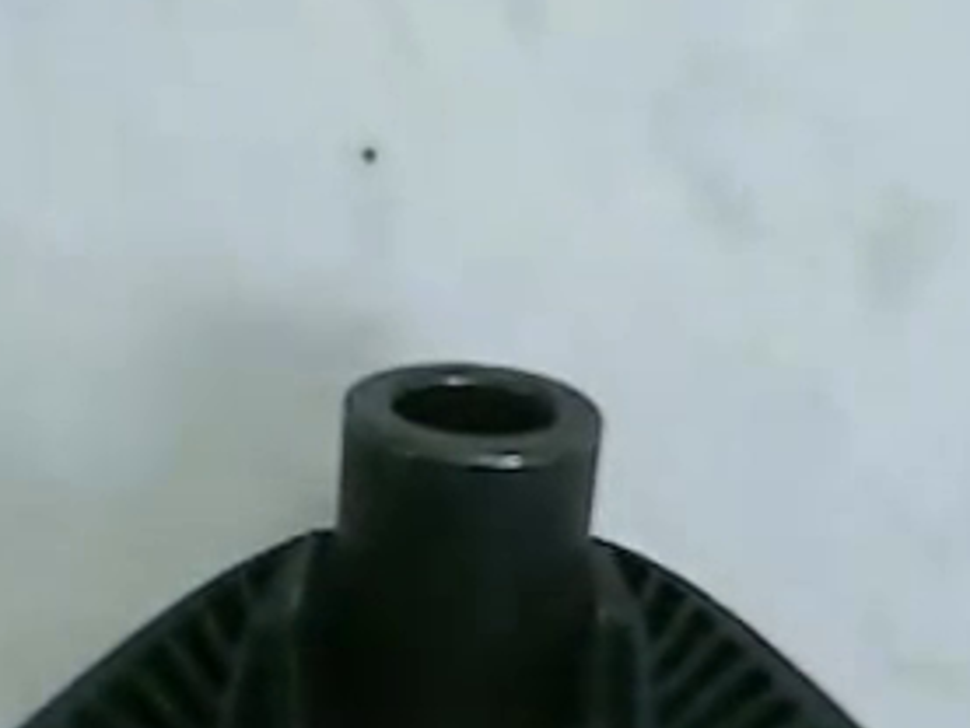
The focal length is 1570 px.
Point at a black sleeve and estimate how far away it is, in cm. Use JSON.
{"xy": [467, 582], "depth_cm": 11.3}
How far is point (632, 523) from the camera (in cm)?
14.1
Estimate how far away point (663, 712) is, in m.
0.107
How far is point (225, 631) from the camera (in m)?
0.118
